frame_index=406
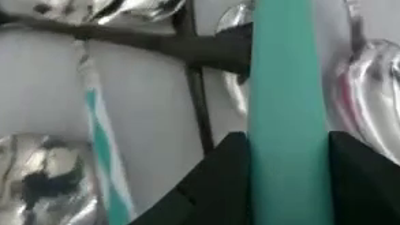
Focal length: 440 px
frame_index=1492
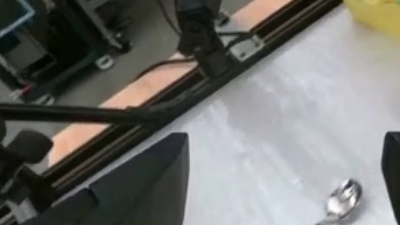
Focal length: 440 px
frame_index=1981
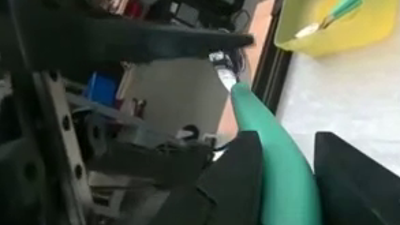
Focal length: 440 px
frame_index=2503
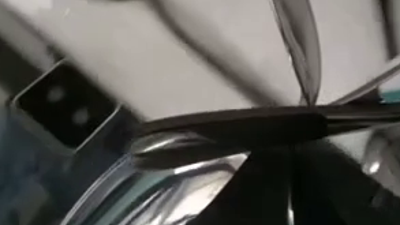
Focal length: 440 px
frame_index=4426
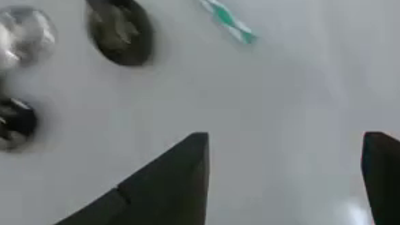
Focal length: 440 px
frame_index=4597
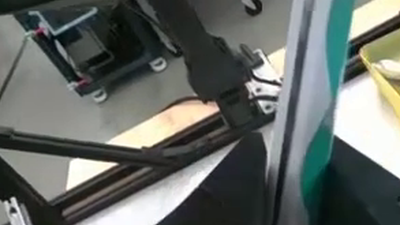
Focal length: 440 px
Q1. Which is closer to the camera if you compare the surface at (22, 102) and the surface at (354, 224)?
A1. surface at (354, 224)

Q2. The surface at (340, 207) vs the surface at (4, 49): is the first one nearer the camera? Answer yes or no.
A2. yes

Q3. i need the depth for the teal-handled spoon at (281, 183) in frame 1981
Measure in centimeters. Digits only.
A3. 8.9

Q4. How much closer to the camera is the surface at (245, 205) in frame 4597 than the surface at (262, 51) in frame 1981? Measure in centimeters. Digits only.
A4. 73.1

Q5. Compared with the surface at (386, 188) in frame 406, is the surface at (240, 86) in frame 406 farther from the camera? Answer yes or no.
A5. yes

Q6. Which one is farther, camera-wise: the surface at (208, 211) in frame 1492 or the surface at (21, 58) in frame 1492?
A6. surface at (21, 58) in frame 1492

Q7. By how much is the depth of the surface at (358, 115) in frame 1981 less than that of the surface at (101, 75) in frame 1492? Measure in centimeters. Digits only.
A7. 228.6

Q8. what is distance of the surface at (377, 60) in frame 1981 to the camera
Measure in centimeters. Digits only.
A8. 55.9

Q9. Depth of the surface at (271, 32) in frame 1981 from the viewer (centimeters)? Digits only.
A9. 79.9

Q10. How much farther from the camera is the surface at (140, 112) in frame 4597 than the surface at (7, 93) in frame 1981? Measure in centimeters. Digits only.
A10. 246.2

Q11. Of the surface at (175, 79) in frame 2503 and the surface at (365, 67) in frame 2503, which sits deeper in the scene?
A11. surface at (175, 79) in frame 2503

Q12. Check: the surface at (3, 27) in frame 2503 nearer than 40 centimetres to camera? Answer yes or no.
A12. yes

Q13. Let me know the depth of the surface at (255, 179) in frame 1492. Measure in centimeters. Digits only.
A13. 58.1

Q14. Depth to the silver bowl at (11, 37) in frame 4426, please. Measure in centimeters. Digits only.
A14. 32.8

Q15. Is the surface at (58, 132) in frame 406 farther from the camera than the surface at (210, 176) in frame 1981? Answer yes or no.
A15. yes

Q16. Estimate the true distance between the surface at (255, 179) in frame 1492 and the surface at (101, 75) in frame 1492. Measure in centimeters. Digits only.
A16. 238.6

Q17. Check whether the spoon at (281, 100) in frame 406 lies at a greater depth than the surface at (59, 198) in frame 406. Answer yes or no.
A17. no

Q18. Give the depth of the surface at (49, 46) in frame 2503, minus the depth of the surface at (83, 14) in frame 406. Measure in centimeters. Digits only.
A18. 8.7

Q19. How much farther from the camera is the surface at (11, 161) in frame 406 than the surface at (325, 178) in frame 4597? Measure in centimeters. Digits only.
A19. 8.6

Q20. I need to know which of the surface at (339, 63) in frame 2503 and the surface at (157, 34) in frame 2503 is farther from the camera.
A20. surface at (157, 34) in frame 2503

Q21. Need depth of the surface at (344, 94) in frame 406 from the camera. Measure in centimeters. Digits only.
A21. 18.0

